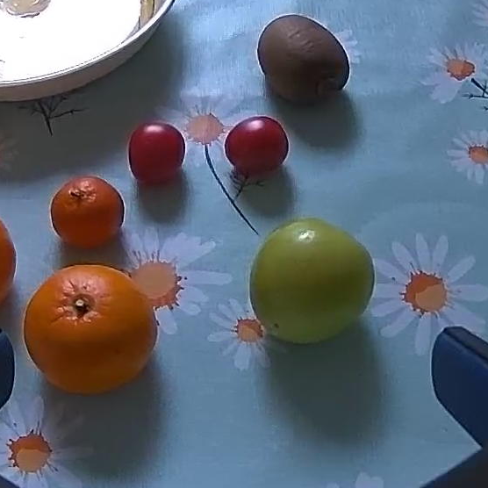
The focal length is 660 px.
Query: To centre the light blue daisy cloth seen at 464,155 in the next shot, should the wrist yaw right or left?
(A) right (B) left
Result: A
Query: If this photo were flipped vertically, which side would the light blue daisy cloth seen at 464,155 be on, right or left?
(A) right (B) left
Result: A
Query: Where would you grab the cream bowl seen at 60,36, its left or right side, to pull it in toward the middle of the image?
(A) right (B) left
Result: A
